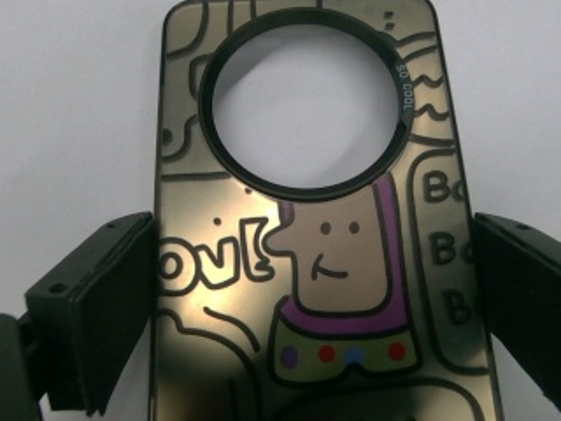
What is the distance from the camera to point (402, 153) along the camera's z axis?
0.097m

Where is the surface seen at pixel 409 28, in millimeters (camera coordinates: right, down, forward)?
(35, -49, 104)

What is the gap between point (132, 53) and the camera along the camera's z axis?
11.7 cm

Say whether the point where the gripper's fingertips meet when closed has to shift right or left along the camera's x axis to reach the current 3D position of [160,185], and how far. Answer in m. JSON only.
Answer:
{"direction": "left", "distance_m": 0.035}

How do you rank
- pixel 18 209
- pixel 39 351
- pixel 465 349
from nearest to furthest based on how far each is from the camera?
1. pixel 39 351
2. pixel 465 349
3. pixel 18 209

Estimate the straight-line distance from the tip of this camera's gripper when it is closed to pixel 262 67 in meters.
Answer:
0.053

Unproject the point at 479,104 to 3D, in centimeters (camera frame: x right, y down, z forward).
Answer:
(5.9, -3.1, 11.4)

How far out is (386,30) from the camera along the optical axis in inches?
4.20

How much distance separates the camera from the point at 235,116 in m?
0.112

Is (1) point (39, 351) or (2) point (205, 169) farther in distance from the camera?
(2) point (205, 169)

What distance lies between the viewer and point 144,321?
8.2 centimetres

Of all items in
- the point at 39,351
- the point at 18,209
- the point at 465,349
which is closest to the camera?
the point at 39,351

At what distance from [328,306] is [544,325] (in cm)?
3.8

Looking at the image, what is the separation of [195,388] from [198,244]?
3.0cm

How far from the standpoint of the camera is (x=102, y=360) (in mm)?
65

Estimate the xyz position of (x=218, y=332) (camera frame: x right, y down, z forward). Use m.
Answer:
(-0.013, 0.026, 0.080)

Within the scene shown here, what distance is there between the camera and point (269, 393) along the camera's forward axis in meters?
0.077

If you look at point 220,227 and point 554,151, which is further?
point 554,151

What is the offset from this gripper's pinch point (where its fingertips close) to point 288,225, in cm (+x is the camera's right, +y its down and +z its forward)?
(-0.5, -0.4, -2.8)

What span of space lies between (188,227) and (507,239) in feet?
0.218

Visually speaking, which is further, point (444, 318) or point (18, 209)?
point (18, 209)

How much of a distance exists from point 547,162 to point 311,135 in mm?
68

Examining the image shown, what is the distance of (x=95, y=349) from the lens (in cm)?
6.3

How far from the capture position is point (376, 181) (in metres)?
0.088

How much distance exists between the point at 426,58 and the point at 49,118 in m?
0.109

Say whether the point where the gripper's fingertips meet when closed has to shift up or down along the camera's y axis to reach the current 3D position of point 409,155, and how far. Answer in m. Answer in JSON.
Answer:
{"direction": "up", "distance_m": 0.021}
